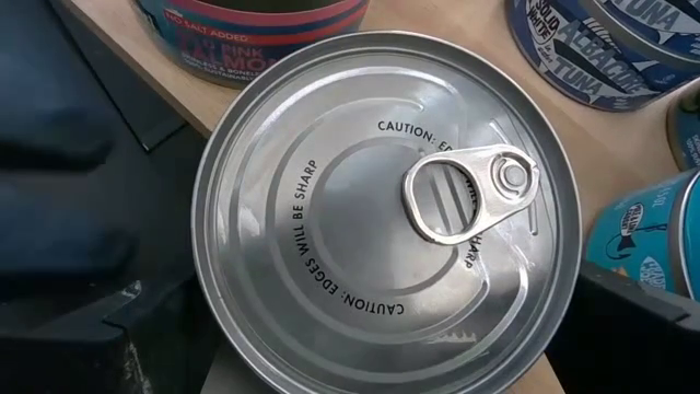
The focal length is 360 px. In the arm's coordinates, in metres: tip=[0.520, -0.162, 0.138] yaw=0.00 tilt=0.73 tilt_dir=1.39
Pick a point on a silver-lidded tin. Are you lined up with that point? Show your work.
Silver-lidded tin: pixel (376, 213)
Where the gripper would land if lowered straight down: (384, 257)
Offset right in the picture ≈ -0.010 m
Offset up in the picture ≈ 0.004 m
Picture right, in the arm's axes = (cos(yaw), sin(yaw)) = (cos(0.00), sin(0.00)) = (1.000, 0.000)
Picture up, in the arm's axes = (-sin(yaw), cos(yaw)) = (0.000, 1.000)
Move = offset right × picture right + offset up × picture up = -0.010 × (1.000, 0.000) + 0.004 × (0.000, 1.000) = (-0.010, 0.004) m
Goal = tip + move = (0.520, -0.162) + (-0.010, 0.004) = (0.510, -0.158) m
Length of the move = √((-0.010)² + 0.004²) = 0.011 m
Lined up (within 0.02 m)? 0.011 < 0.02, so yes
